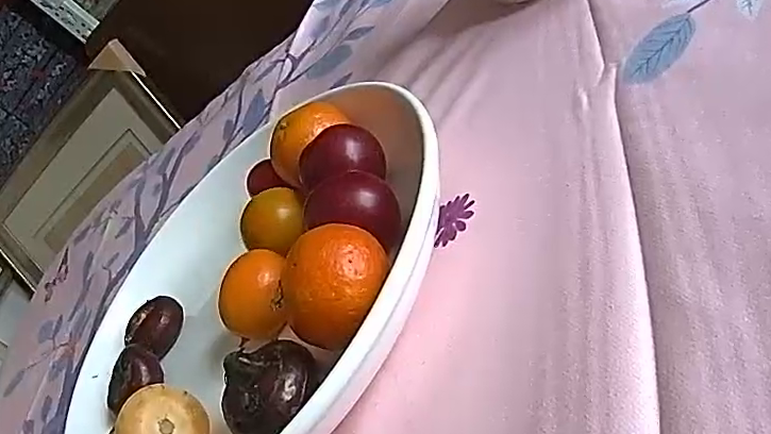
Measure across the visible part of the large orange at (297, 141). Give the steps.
Physical span ≈ 4.3 cm
Endpoints: (277, 168), (328, 102)
Apparent span = √((328 - 277)² + (168 - 102)²) = 83 px
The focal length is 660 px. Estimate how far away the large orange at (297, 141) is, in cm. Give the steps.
Distance from the camera = focal length · physical span / apparent span = 660 · 4.3 / 83 = 34.2 cm
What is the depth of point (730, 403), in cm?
13.8
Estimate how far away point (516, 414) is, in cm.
18.9
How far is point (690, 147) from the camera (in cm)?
18.5
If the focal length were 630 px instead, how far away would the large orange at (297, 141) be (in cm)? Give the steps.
Distance from the camera = focal length · physical span / apparent span = 630 · 4.3 / 83 = 32.6 cm
